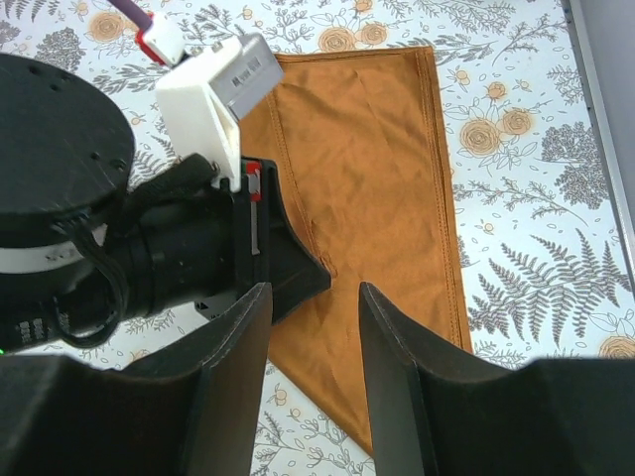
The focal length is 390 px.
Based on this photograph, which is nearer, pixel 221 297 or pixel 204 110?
pixel 204 110

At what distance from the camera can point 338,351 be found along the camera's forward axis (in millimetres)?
348

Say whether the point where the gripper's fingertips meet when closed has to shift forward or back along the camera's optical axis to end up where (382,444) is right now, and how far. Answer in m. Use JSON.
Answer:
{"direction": "back", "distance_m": 0.055}

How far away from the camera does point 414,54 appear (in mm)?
405

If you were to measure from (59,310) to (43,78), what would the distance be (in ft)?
0.285

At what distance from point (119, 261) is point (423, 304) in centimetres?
26.5

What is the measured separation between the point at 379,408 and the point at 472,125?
36.1 centimetres

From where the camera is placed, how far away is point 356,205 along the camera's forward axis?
37.8 cm

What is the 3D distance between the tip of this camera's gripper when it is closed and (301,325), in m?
0.211

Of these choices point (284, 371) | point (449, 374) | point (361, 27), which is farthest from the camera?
point (361, 27)

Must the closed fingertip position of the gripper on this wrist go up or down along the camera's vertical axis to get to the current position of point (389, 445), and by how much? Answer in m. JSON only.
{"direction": "down", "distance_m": 0.026}

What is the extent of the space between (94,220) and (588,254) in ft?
1.316

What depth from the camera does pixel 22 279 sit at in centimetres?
11.8

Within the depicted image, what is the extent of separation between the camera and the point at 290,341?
34.9 centimetres

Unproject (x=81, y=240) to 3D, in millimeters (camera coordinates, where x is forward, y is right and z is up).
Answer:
(111, -68, 1)

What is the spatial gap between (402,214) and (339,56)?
18.5cm

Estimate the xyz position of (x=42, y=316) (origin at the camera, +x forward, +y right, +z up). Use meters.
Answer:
(0.148, -0.106, -0.029)

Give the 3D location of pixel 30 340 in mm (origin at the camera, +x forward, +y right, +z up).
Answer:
(150, -112, -38)

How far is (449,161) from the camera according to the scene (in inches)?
15.12

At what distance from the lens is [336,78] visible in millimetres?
407

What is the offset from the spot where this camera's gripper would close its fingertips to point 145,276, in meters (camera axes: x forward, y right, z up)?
(0.025, -0.076, 0.004)

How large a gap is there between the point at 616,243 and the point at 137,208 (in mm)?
404

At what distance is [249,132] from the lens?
396 mm

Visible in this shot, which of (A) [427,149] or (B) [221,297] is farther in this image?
(A) [427,149]

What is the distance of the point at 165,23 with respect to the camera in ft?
0.631

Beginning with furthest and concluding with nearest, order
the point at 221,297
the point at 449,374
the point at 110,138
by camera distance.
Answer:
the point at 221,297, the point at 110,138, the point at 449,374

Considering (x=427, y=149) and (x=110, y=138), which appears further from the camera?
(x=427, y=149)
